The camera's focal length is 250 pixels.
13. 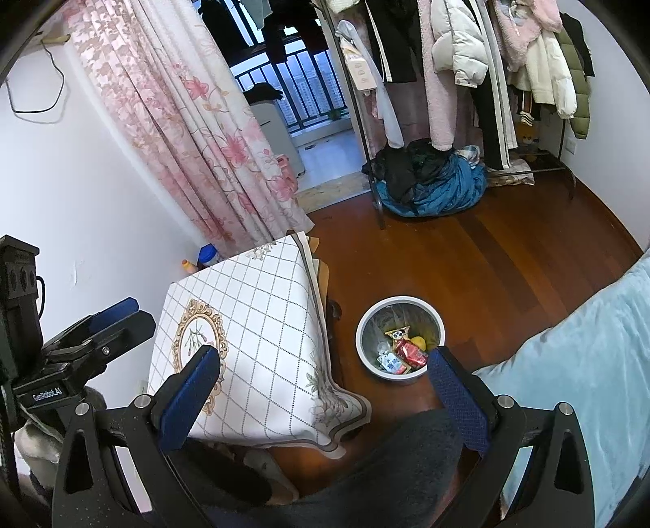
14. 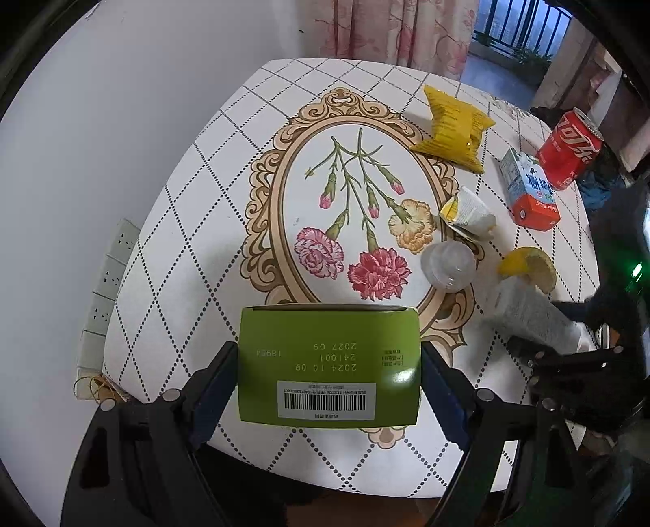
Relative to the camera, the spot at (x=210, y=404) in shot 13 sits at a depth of 51.0 centimetres.
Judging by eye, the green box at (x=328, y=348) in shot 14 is 10.2 centimetres from the camera.
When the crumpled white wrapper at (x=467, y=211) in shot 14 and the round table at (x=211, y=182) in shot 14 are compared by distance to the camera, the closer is the crumpled white wrapper.
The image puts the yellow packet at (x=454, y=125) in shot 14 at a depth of 18.0 centimetres.
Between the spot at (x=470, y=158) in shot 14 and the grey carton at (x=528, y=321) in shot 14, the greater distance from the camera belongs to the spot at (x=470, y=158) in shot 14.
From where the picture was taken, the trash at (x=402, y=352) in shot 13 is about 73.3 centimetres away.
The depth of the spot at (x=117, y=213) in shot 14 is 39.0 centimetres.
